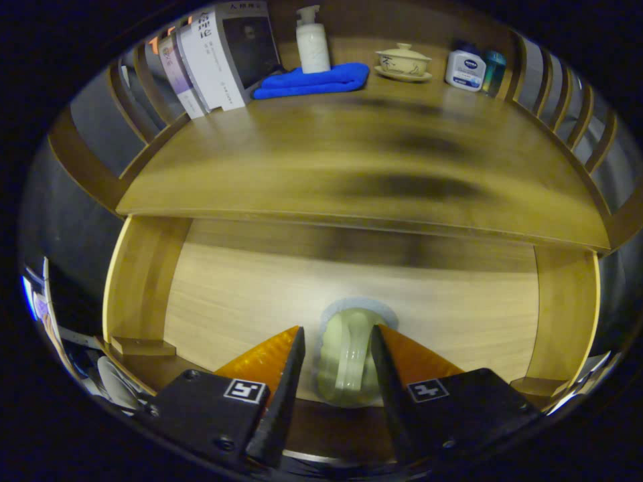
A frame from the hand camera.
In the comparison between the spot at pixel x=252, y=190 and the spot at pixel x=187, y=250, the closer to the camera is the spot at pixel x=252, y=190.
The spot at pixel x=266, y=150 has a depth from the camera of 5.8 in.
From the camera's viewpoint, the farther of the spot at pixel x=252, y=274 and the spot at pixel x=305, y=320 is the spot at pixel x=252, y=274.
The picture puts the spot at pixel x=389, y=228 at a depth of 4.3 in.
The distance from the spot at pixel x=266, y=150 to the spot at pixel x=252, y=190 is 1.8 in.
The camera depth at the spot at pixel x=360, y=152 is 5.2 in.
